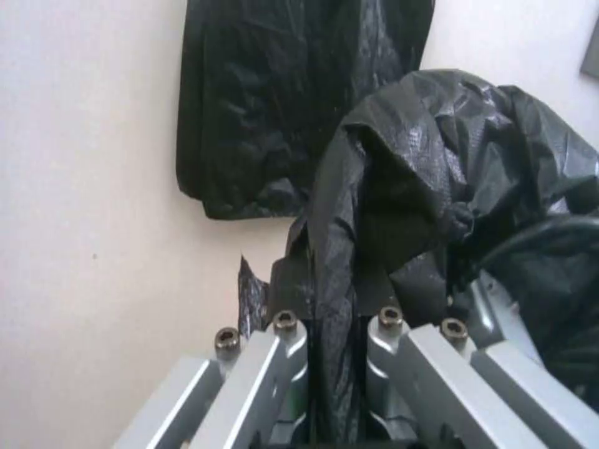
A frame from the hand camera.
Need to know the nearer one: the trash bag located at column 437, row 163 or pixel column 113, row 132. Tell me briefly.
the trash bag located at column 437, row 163
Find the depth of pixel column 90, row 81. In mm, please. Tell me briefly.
Estimated at 343 millimeters.
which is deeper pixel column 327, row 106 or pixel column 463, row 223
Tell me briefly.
pixel column 327, row 106
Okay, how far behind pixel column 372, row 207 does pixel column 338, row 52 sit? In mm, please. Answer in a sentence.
I'd say 247 millimeters.
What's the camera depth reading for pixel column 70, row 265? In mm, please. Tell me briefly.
Close to 396 millimeters.
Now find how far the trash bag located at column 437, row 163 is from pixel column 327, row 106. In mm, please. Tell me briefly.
About 295 millimeters.
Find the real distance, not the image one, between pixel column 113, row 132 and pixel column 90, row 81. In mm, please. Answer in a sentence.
I'd say 47 millimeters.
